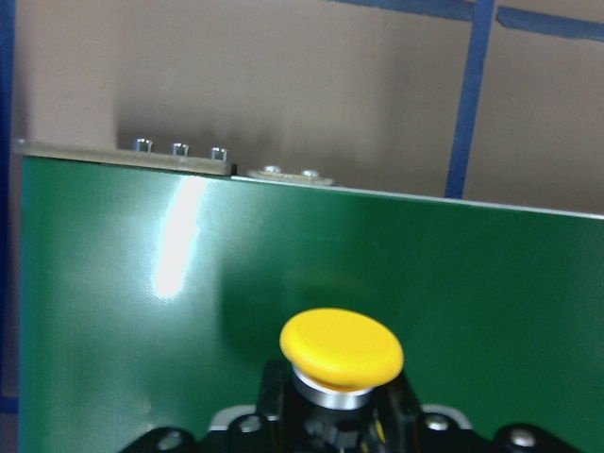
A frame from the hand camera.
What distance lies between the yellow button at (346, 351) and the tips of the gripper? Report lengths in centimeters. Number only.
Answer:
3.2
